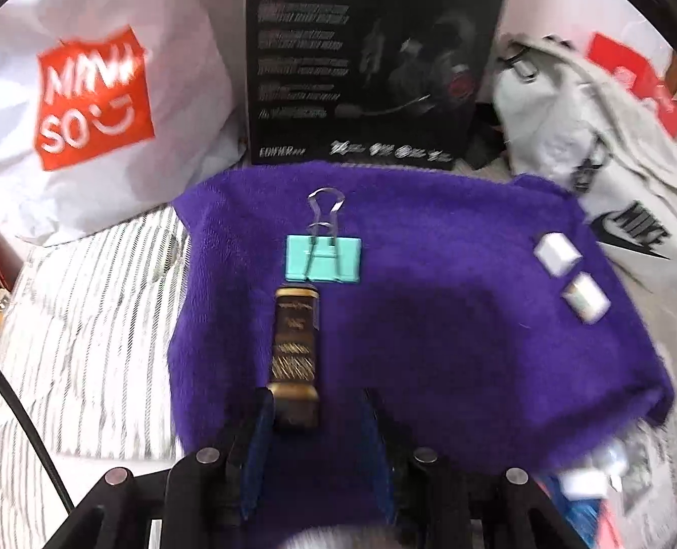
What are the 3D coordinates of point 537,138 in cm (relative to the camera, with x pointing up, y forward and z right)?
(15.0, 25.4, 20.8)

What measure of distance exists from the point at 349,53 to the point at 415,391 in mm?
244

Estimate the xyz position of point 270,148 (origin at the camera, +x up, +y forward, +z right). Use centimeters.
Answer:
(11.5, 25.8, -5.8)

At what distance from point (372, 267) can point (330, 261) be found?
31 mm

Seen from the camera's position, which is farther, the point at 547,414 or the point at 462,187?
the point at 462,187

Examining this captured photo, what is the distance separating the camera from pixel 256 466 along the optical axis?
76mm

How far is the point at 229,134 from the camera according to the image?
240 millimetres

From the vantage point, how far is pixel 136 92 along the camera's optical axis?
124mm

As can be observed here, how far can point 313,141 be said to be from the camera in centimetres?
26.2

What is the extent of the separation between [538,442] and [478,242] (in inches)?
6.10

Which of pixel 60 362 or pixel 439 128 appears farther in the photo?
pixel 439 128

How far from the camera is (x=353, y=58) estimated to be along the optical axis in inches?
8.09

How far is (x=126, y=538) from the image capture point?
1.44 inches

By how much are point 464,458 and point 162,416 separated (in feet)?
0.51

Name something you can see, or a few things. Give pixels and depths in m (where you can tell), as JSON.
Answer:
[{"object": "teal binder clip", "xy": [323, 259], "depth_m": 0.182}, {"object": "dark gold-patterned tube", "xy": [296, 350], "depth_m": 0.146}, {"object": "white tape roll", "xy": [586, 298]}, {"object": "purple towel", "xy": [447, 331], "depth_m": 0.175}, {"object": "white charger cube", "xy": [557, 253], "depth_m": 0.212}, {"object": "white Miniso bag", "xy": [88, 99]}]

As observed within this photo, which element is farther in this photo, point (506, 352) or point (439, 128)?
point (439, 128)

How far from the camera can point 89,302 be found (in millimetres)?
163

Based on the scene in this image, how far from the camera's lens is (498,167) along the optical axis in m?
0.35
